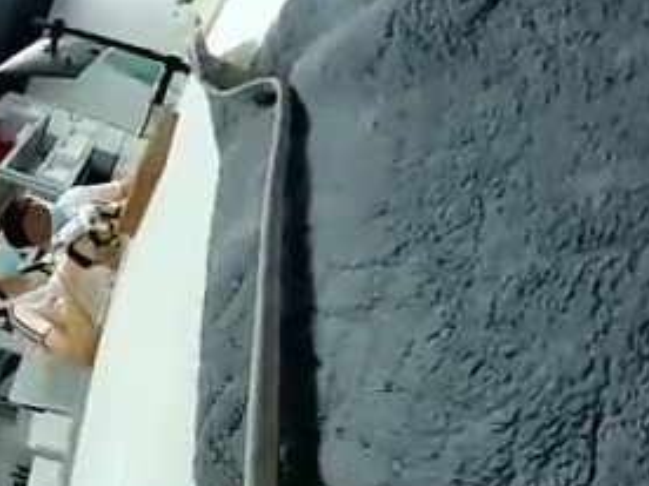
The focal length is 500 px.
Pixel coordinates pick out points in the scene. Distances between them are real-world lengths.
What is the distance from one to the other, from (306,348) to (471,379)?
6.8 centimetres

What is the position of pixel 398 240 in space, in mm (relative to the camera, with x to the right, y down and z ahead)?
(19, -1, 129)

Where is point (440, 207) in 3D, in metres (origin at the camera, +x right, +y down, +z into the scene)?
(0.028, -0.009, 0.118)

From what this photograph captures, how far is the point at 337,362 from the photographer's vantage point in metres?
0.13

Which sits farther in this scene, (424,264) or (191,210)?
(191,210)

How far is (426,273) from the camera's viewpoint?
0.372 ft

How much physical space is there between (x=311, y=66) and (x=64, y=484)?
230.3cm

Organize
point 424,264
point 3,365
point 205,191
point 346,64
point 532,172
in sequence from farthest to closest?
point 3,365 > point 205,191 > point 346,64 > point 424,264 > point 532,172

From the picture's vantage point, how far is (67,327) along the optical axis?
1.25m

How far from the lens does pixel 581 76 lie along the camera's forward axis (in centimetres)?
8.9

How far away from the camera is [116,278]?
4.389 ft

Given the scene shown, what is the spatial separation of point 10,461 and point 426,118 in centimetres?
292.1

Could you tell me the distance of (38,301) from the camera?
4.243 feet

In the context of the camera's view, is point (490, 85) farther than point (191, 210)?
No

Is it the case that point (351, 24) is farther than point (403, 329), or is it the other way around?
point (351, 24)

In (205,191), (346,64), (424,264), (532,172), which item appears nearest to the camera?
(532,172)

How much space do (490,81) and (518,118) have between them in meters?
0.02

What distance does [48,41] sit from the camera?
6.007ft

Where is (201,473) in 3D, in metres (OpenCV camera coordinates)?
(-0.039, 0.074, 0.145)

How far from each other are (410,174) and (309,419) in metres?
0.07

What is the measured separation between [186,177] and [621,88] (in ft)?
1.99

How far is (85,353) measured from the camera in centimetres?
127.4

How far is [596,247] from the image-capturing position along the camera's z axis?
2.92 inches
